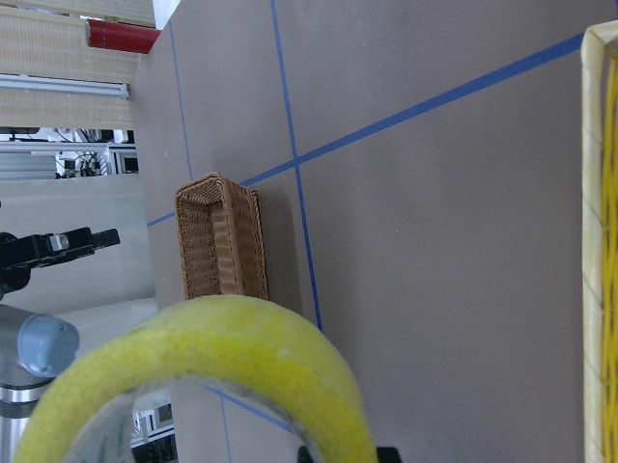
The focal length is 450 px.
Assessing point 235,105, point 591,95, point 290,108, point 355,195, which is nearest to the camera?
point 591,95

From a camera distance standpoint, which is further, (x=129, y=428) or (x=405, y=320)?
(x=405, y=320)

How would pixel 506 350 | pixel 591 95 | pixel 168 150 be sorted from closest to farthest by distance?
pixel 591 95
pixel 506 350
pixel 168 150

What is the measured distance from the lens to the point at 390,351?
1.624 feet

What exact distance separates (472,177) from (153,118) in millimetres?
913

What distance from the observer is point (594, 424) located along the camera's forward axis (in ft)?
0.943

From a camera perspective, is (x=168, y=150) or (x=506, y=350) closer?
(x=506, y=350)

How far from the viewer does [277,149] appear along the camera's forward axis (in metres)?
0.640

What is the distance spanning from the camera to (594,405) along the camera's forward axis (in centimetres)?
28.6

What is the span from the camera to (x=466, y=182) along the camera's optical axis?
39.0 cm

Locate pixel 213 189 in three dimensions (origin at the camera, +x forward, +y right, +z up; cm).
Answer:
(75.1, -16.1, 6.8)

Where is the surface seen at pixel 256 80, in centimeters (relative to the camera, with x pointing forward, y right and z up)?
(66.6, -7.9, 22.4)

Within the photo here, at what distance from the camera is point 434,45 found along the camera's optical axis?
402 mm

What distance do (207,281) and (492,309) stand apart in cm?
56.8

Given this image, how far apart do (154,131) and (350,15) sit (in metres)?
0.738

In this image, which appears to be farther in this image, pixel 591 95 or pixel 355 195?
pixel 355 195

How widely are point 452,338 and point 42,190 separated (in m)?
1.551

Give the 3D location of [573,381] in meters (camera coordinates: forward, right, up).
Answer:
(0.334, 0.198, -0.114)

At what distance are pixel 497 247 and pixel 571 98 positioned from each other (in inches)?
4.95

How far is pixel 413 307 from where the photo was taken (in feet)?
1.504

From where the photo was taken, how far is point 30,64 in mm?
1411

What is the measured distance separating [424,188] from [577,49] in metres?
0.167

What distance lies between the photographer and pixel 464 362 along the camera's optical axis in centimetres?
41.5
